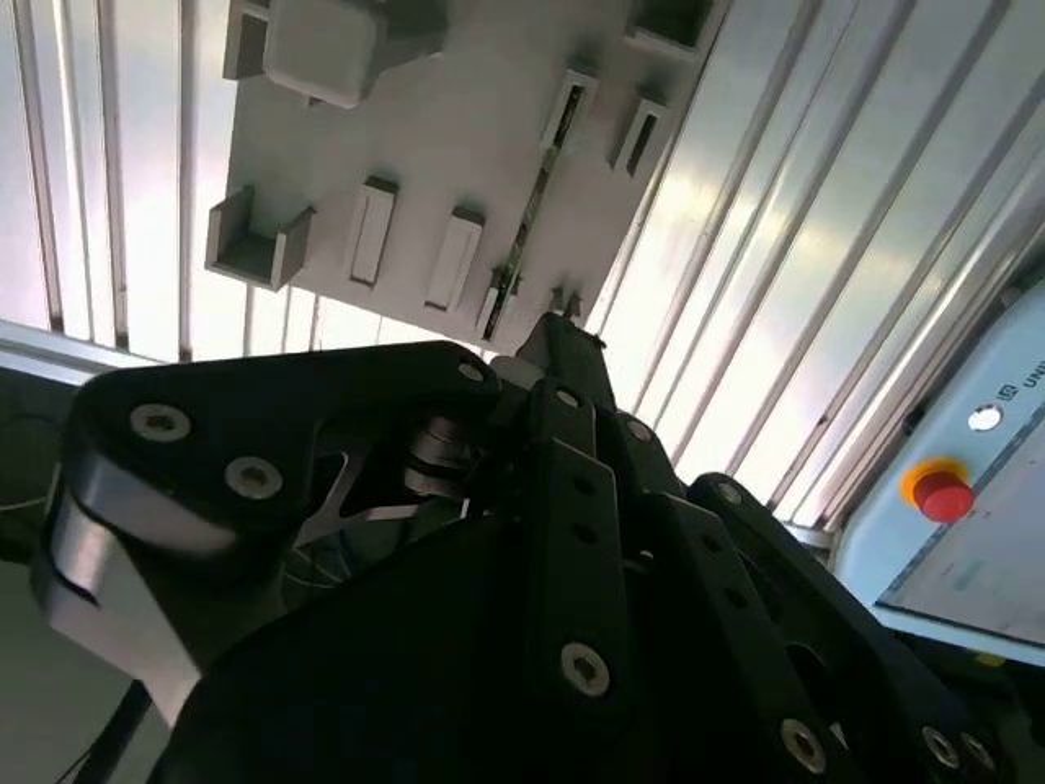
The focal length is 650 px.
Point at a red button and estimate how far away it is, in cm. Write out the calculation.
Pixel: (944, 498)
Opposite edges: (924, 515), (960, 479)
Size in pixels = √((960 − 924)² + (515 − 479)²) = 51 px
Physical size ≈ 2.8 cm
Depth = focal length × physical size / size in pixels = 650 × 2.8 / 51 = 35.7 cm
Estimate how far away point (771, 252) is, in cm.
35.1
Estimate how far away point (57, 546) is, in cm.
7.9
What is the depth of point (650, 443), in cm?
13.1
